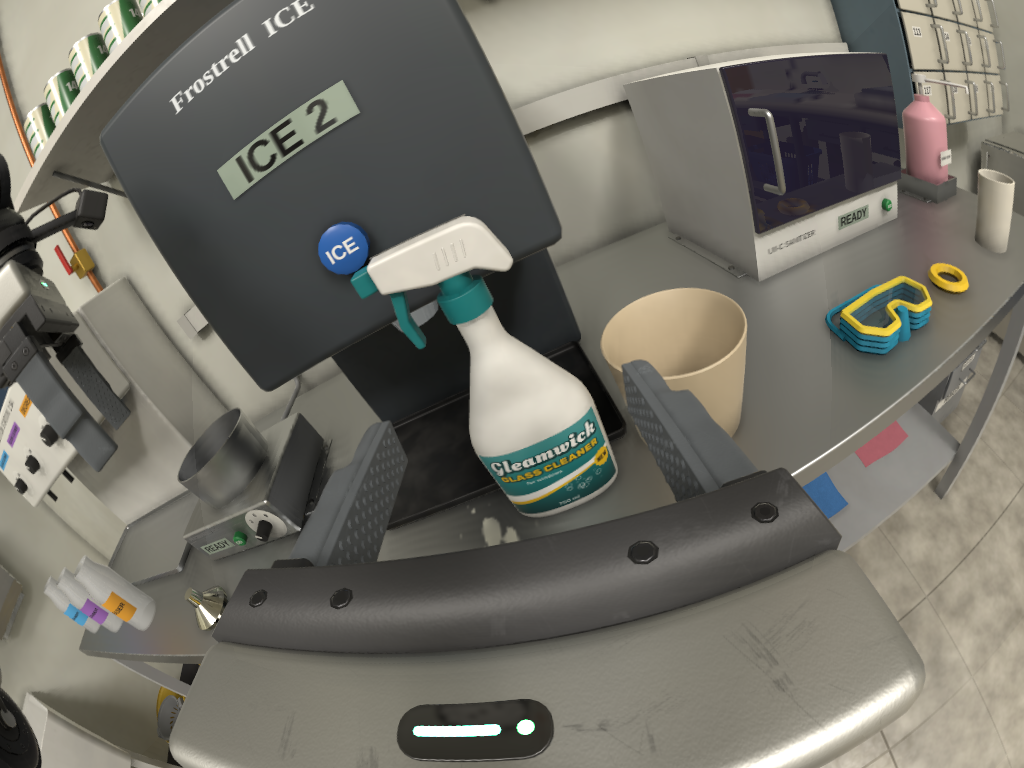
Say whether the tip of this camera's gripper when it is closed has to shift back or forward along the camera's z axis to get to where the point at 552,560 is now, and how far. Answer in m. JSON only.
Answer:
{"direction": "back", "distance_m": 0.094}

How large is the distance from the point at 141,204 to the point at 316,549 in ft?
1.161

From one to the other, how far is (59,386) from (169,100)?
0.235 meters

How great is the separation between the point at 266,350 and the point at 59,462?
73.0 cm

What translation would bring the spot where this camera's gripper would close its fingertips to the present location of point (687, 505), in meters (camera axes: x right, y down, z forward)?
(0.030, 0.008, -0.092)

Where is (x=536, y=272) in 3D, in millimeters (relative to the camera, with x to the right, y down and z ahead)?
(30, -138, 490)

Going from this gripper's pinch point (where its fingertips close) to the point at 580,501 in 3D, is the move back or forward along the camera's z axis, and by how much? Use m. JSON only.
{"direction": "forward", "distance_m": 0.205}

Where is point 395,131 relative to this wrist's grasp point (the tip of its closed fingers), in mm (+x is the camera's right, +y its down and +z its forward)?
(-82, -192, 92)

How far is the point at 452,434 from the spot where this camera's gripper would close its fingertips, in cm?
37.8

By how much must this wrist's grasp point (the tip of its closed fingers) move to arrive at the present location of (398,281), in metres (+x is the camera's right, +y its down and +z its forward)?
(-0.068, -0.075, 0.086)

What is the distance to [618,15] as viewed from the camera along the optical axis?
0.517m

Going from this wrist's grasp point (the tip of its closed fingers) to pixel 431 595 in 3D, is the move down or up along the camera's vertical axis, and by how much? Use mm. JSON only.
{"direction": "down", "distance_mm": 21}

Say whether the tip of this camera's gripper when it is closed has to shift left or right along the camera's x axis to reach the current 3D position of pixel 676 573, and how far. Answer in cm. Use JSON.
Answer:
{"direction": "right", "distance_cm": 2.4}

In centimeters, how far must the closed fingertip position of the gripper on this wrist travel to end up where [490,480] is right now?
29.5

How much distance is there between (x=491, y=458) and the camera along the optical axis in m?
0.317

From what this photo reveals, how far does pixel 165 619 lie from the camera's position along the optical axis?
1.464 feet

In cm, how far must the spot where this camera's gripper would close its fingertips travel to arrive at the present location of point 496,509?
27.5

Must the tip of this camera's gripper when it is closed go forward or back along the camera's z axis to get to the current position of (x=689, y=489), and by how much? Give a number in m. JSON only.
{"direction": "back", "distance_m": 0.063}

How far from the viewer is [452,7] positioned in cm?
19.7

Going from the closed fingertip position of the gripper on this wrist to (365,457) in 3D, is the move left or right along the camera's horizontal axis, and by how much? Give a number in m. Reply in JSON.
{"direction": "left", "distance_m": 0.048}
